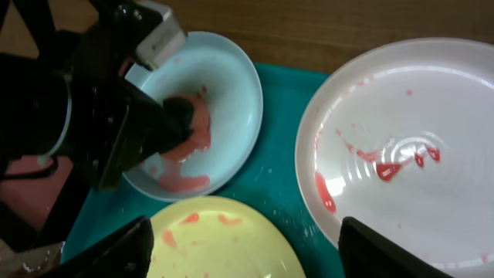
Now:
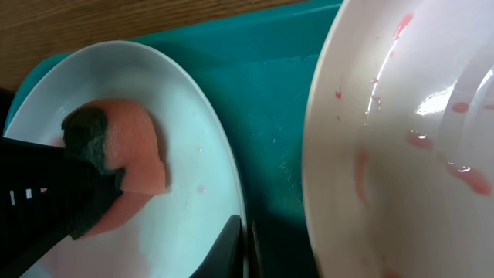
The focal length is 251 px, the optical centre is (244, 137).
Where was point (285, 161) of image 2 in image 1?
[281, 132]
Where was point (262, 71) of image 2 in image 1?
[282, 94]
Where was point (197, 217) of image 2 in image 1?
[238, 144]
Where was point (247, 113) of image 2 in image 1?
[271, 109]
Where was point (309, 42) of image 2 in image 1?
[304, 89]
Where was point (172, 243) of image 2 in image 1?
[223, 152]
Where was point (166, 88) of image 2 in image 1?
[239, 87]
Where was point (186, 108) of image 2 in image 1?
[246, 99]
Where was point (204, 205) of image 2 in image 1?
[243, 140]
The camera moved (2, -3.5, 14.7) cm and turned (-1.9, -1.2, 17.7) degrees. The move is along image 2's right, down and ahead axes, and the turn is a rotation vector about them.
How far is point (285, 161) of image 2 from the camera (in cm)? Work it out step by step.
Match in image 1: (281, 132)
Lens distortion: small
Corrected for the turn = (281, 132) rotated by (1.9, 1.2, -17.7) degrees = (282, 112)
Shift in y = 112 - 161 = -49 px
Pixels from centre = 112 - 137 = -25 px
Depth = (focal length × move down - pixels from centre × move ahead) / shift = (251 × (-3.5) - (-25) × 14.7) / (-49) = (-878.5 - (-367.5)) / (-49) = -511 / (-49) = 10.4 cm
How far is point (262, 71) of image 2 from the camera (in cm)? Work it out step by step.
Match in image 1: (282, 94)
Lens distortion: small
Corrected for the turn = (282, 94) rotated by (1.9, 1.2, -17.7) degrees = (271, 75)
Shift in x = 271 - 262 = 9 px, too small to triangulate
Depth by eye ≈ 11.4 cm
